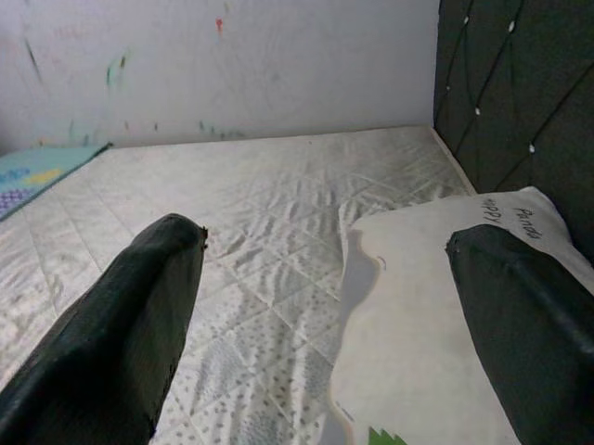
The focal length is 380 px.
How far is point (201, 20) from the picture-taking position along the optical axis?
126.8cm

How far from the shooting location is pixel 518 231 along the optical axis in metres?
0.470

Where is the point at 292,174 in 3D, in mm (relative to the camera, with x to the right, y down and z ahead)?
(-8, -125, 1097)

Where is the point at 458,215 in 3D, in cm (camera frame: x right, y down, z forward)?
(23.1, -0.3, 53.3)

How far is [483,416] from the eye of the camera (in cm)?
28.6

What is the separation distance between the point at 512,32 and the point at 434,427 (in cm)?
67.3

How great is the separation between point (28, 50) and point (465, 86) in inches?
59.10

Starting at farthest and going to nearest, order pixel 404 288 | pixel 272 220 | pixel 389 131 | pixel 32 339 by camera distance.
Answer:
pixel 389 131 > pixel 272 220 > pixel 32 339 > pixel 404 288

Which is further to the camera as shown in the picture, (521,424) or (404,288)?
(404,288)

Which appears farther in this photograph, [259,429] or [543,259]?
[259,429]

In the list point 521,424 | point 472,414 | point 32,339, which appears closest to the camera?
point 521,424

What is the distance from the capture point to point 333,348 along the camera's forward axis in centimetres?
56.4

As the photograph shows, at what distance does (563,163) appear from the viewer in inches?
21.19

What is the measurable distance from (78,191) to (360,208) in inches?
34.44

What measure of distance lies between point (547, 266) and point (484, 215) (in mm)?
490

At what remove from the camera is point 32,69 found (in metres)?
1.431

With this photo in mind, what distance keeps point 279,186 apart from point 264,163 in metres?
0.187

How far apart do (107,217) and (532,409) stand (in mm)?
1076

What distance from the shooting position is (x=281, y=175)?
3.606 feet

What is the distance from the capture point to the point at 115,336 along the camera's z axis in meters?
0.059

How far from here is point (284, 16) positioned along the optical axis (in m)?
1.225

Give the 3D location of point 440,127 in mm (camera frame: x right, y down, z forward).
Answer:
(455, -284, 1187)

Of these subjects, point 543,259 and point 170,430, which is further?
point 170,430
